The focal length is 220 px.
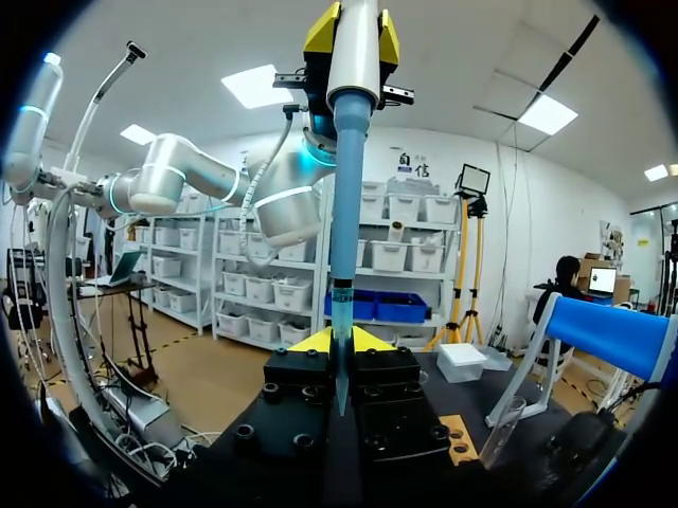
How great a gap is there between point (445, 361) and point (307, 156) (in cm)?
59.4

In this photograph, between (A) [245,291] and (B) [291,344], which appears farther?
(A) [245,291]

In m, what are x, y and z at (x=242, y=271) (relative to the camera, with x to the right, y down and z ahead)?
(-1.210, 0.290, 2.470)

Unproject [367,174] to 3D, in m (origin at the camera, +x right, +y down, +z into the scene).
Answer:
(0.262, -0.815, 2.395)

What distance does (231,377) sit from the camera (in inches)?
55.62

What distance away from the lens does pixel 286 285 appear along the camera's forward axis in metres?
1.850

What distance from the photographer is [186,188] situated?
2.372 m

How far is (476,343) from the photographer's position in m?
2.050

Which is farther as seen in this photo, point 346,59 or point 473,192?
point 473,192

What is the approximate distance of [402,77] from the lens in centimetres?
152.0

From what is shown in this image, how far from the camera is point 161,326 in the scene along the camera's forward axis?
190.6cm

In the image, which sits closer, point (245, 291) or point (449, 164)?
point (245, 291)

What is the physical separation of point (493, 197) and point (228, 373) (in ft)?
10.671

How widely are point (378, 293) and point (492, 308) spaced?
4.495 feet

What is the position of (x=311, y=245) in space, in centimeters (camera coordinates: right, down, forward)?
(-29.6, -2.1, 209.4)

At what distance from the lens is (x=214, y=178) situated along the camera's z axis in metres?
0.488

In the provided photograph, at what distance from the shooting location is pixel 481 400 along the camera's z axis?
0.345 m

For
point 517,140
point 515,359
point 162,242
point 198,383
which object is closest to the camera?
point 198,383

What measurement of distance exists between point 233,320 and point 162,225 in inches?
86.04

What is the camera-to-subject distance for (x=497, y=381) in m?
0.407

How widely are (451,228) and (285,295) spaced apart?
60.01 inches

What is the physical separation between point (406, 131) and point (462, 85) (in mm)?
1005

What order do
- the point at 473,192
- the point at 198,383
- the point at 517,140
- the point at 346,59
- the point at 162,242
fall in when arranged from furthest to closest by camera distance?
1. the point at 162,242
2. the point at 517,140
3. the point at 473,192
4. the point at 198,383
5. the point at 346,59
